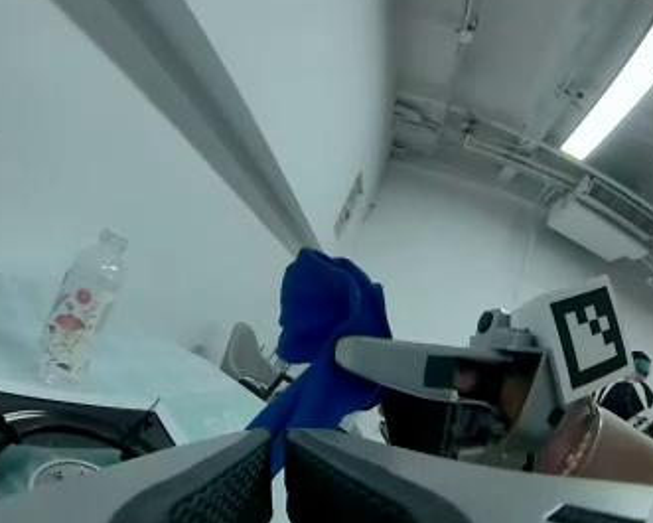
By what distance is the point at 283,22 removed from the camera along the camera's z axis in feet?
2.676

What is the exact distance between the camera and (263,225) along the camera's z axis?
1592 mm

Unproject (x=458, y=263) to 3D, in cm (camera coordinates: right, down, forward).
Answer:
(137.5, 0.9, 306.4)

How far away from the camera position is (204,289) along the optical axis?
126.3 cm

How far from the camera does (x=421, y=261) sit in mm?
3107

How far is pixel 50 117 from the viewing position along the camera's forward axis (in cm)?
44.1

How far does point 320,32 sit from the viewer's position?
41.17 inches

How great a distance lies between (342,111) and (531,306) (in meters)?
1.649

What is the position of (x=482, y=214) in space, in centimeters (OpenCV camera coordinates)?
(170.2, -52.4, 316.8)

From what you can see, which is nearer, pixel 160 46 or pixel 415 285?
pixel 160 46

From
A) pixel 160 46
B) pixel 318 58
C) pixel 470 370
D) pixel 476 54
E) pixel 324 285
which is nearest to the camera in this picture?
pixel 470 370

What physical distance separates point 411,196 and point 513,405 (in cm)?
334.7

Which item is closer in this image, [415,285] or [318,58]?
[318,58]

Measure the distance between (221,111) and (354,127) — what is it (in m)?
1.142

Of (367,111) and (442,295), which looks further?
(442,295)

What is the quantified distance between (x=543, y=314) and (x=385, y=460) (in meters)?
0.144

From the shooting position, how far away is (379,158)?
291.3 cm

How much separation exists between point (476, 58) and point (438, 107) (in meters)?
0.533

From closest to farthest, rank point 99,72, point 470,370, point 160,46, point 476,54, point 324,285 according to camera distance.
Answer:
point 470,370
point 324,285
point 99,72
point 160,46
point 476,54

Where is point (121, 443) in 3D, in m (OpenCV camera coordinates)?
(-0.163, 0.149, 0.180)

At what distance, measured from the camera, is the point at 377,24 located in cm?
155.5

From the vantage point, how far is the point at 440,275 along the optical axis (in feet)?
10.000

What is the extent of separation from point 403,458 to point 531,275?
360.0cm
